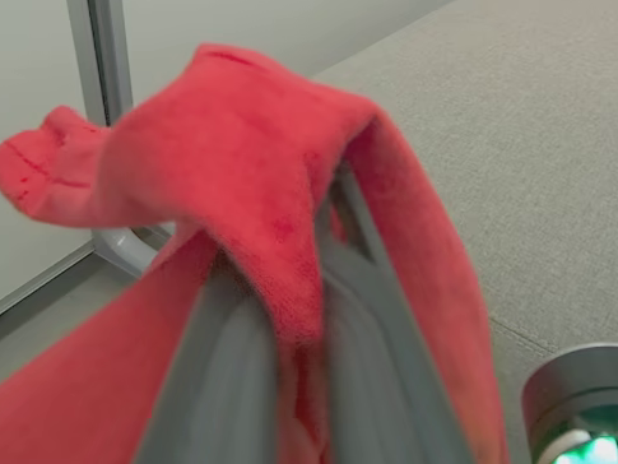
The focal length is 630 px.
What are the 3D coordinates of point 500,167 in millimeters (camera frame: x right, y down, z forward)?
(159, -53, 511)

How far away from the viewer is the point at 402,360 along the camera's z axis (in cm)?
7.0

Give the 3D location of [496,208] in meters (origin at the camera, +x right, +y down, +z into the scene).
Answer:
(0.144, -0.019, 0.477)

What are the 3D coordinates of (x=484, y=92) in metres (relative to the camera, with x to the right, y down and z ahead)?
(0.175, -0.138, 0.601)

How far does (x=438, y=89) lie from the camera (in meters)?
0.609

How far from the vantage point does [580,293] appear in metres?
0.424

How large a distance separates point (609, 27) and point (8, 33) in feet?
2.281

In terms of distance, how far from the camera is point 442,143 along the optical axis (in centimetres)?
53.8

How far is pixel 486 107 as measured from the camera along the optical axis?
1.905 ft

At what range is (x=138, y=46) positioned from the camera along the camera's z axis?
770mm

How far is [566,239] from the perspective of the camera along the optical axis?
0.452 metres

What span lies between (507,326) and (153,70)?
1.918ft

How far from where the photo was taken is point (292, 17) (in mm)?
993

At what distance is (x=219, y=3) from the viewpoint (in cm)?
84.8
